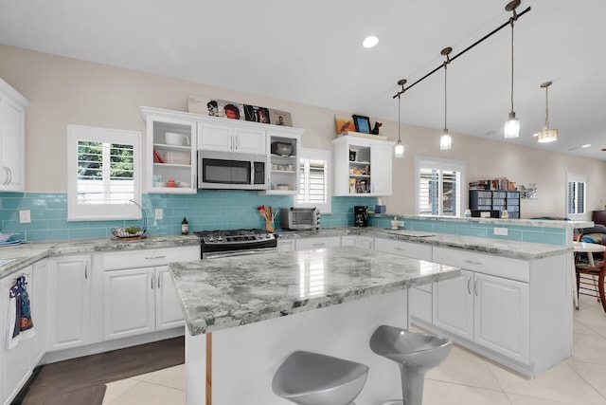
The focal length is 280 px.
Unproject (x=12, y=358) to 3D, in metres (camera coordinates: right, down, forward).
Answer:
(-1.84, 0.98, 1.79)

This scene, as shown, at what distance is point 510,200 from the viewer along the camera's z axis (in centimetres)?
604

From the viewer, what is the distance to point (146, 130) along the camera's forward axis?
3.08 metres

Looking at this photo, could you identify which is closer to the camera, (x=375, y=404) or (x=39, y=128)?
(x=375, y=404)

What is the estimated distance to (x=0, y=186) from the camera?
2.24 metres

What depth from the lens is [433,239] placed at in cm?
282

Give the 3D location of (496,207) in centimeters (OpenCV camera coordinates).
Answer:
(400, 10, 585)

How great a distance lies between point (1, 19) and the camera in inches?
91.1

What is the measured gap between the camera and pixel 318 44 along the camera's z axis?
2.81 m

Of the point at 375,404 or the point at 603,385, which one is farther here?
the point at 603,385

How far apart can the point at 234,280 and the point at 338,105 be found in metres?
3.61

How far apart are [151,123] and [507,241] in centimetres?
367

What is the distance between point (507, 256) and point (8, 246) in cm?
408

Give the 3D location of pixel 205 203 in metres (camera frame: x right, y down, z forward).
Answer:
(-1.18, 0.01, 3.44)

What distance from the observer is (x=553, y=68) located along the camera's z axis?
3.41 metres

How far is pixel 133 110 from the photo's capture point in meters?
3.08

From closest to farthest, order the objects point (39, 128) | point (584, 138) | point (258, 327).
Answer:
point (258, 327)
point (39, 128)
point (584, 138)

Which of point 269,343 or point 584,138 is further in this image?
point 584,138

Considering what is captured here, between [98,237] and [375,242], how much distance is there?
10.1 ft

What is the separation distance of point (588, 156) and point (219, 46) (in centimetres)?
1069

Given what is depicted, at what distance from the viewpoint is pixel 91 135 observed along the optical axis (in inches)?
114

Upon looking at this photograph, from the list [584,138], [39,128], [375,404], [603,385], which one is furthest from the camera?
[584,138]

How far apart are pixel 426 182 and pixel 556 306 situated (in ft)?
10.8
